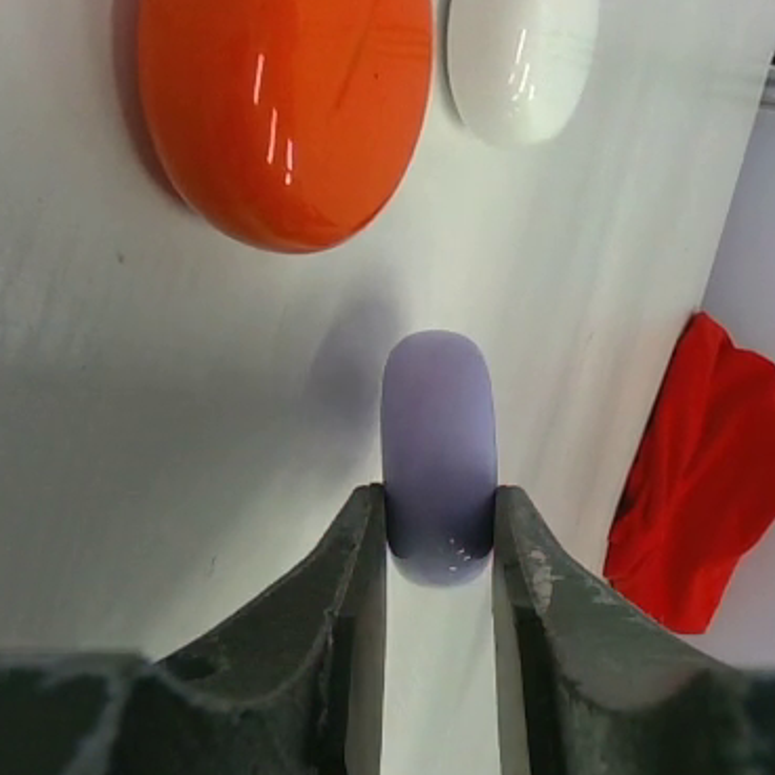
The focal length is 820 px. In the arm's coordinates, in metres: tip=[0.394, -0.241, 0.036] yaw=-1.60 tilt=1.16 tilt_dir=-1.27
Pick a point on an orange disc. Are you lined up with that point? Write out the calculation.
Orange disc: pixel (278, 61)
Going straight down, the gripper lands at: (313, 465)
Offset right in the picture ~ -0.026 m
Offset up in the picture ~ 0.080 m
Picture right, in the arm's axes = (cos(yaw), sin(yaw)) = (cos(-1.60), sin(-1.60)) = (-0.029, -1.000)
Picture up, in the arm's axes = (-sin(yaw), cos(yaw)) = (1.000, -0.029)
Move = offset right * picture right + offset up * picture up = -0.026 * (-0.029, -1.000) + 0.080 * (1.000, -0.029) = (0.081, 0.024) m
New position = tip + move = (0.394, -0.241) + (0.081, 0.024) = (0.475, -0.217) m
Length of the move = sqrt(0.081**2 + 0.024**2) = 0.084 m
Lined up (within 0.02 m)? 0.084 >= 0.02, so no
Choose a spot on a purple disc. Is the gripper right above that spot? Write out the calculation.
Purple disc: pixel (440, 442)
Going straight down, the gripper lands at: (313, 465)
Offset right in the picture ~ -0.005 m, after correcting for the viewing angle (in raw pixels, the point is right of the landing spot)
Offset up in the picture ~ 0.018 m
Picture right, in the arm's axes = (cos(yaw), sin(yaw)) = (cos(-1.60), sin(-1.60)) = (-0.029, -1.000)
Picture up, in the arm's axes = (-sin(yaw), cos(yaw)) = (1.000, -0.029)
Move = offset right * picture right + offset up * picture up = -0.005 * (-0.029, -1.000) + 0.018 * (1.000, -0.029) = (0.018, 0.004) m
New position = tip + move = (0.394, -0.241) + (0.018, 0.004) = (0.412, -0.237) m
Length of the move = sqrt(0.018**2 + 0.004**2) = 0.018 m
Lined up (within 0.02 m)? 0.018 < 0.02, so yes
